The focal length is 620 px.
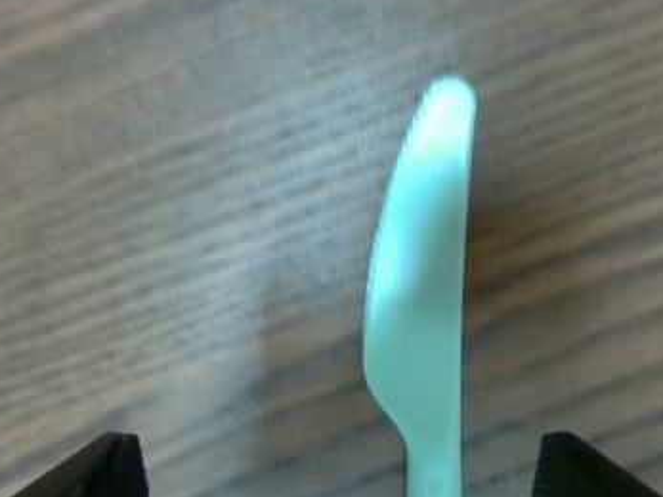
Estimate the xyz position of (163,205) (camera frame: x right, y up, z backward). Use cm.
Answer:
(-4.0, 1.0, -14.8)

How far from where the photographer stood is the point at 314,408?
0.485 ft

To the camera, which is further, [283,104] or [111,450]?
[283,104]

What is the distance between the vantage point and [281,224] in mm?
145

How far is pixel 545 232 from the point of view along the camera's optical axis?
0.14 metres

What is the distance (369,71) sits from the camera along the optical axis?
14.0 centimetres

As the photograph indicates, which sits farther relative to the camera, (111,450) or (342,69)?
(342,69)

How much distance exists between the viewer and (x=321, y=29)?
0.14 metres

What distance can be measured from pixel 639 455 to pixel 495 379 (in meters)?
0.04

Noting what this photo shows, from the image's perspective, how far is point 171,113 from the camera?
146 mm

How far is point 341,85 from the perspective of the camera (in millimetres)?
141

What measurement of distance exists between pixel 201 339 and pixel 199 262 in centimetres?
1.8

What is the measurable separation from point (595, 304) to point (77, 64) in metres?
0.13

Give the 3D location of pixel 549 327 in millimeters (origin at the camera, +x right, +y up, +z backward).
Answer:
(49, -18, -140)

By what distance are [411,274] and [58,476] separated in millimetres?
87

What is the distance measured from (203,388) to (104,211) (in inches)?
1.94

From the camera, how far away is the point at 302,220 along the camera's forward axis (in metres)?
0.14

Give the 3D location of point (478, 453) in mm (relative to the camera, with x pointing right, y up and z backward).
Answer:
(34, -47, -144)

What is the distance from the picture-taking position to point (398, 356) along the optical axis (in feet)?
0.47

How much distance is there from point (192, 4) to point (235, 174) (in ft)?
0.13

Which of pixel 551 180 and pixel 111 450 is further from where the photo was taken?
pixel 551 180
